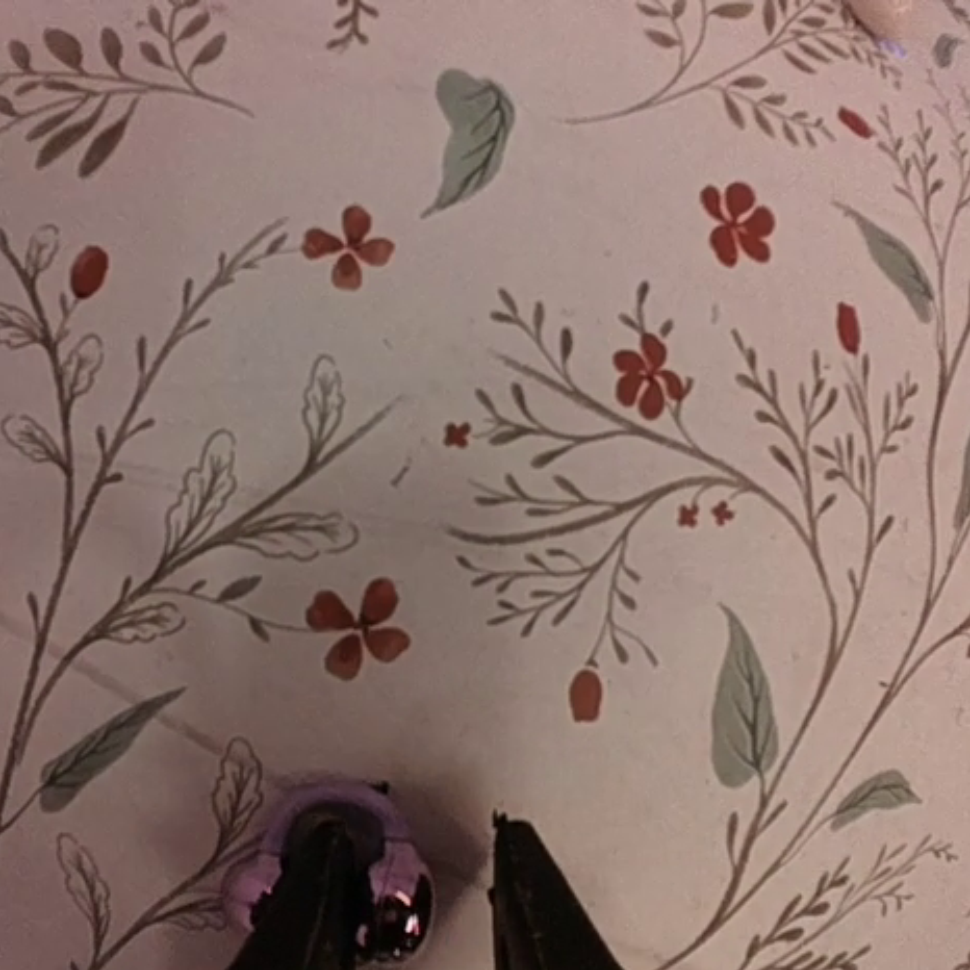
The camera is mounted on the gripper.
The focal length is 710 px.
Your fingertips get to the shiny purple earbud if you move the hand 0.4 cm left, 0.0 cm down and 1.0 cm back.
